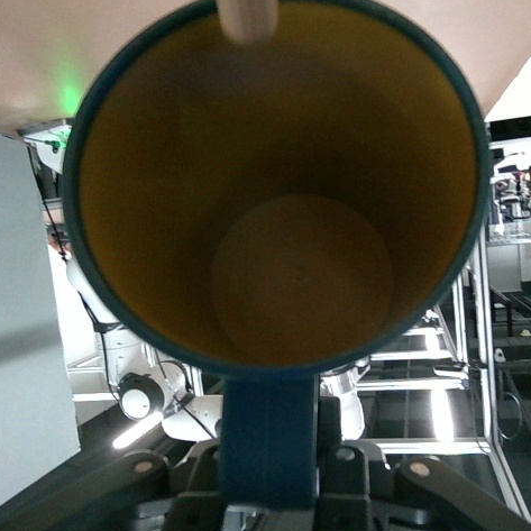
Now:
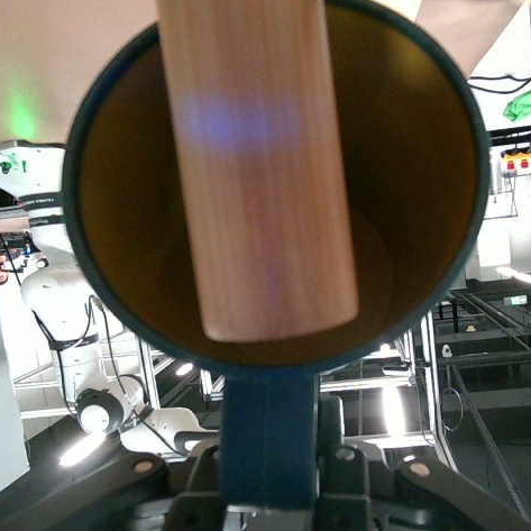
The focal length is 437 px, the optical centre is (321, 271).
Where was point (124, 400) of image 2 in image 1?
[165, 385]
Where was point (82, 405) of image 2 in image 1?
[124, 389]
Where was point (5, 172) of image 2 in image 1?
[54, 151]
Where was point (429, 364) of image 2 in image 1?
[486, 366]
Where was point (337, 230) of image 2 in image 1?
moved
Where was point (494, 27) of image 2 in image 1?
out of view
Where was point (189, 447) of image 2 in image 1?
hidden
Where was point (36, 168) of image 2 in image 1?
hidden
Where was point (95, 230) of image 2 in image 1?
on the gripper
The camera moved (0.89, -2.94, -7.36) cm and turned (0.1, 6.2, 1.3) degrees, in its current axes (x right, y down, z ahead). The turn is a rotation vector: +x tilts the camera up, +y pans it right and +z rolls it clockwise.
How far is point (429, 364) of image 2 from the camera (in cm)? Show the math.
In image 1: (486, 366)
Lens distortion: small
Corrected for the turn = (486, 366) rotated by (-0.1, -6.2, -1.3) degrees = (436, 360)
Disparity in x = 436 - 429 = 7 px, too small to triangulate
Depth ≈ 168.1 cm
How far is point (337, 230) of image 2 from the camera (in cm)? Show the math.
In image 1: it moved, so can't triangulate
Depth ≈ 7.2 cm
